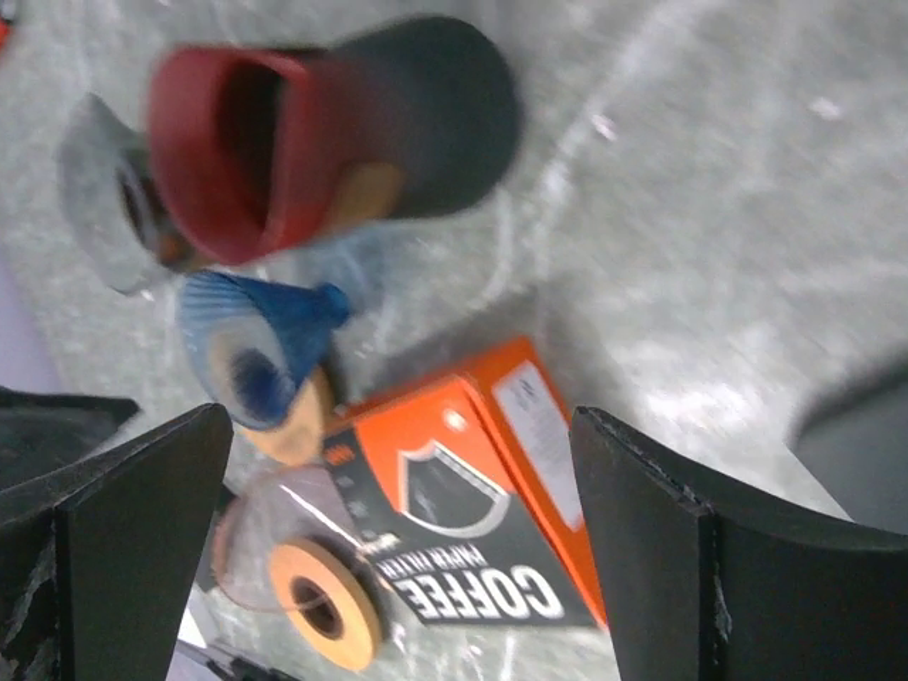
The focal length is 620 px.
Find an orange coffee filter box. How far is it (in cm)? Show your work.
Location: (449, 454)
Opposite edges: (423, 379), (526, 625)
Span in the image = √((526 − 423)² + (625 − 379)²) = 267 px
Physical span ≈ 13.6 cm
Depth = focal length × physical span ÷ span in the image = 620 × 13.6 ÷ 267 = 31.6 cm
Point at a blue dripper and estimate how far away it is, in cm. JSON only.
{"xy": [256, 325], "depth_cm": 32.5}
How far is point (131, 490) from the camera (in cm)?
9.9
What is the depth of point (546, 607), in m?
0.294
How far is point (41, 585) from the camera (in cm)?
7.6
